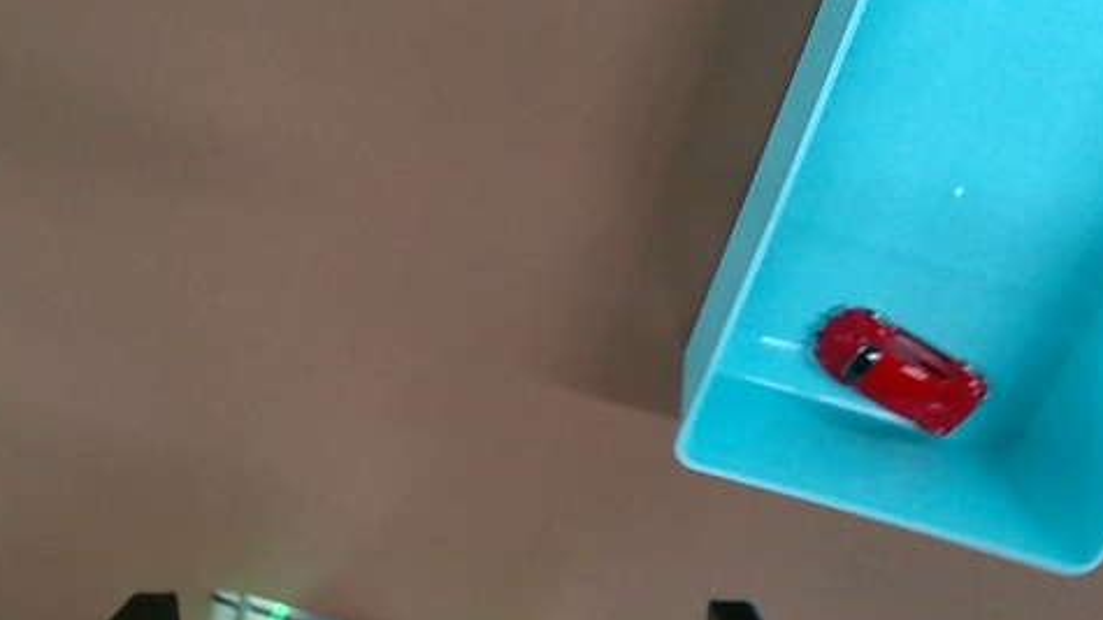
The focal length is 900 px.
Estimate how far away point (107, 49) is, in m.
0.48
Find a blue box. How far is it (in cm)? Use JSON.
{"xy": [776, 212], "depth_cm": 39.0}
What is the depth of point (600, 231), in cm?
50.2
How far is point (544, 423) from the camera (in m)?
0.56
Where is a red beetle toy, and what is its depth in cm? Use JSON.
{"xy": [899, 372], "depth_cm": 49.4}
